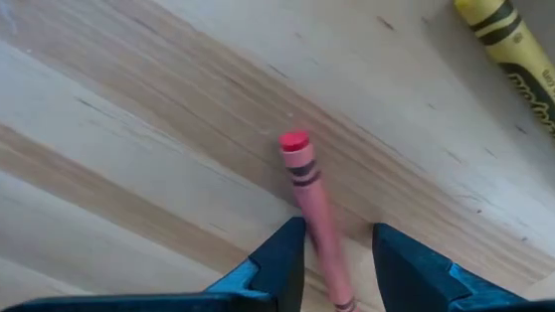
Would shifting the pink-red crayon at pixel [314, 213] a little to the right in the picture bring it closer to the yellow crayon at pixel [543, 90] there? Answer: yes
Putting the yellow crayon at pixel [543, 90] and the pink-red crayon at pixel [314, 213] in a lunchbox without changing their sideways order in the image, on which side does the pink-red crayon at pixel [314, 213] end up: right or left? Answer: left
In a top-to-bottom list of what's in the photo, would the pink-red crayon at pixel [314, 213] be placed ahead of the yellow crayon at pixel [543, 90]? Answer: no
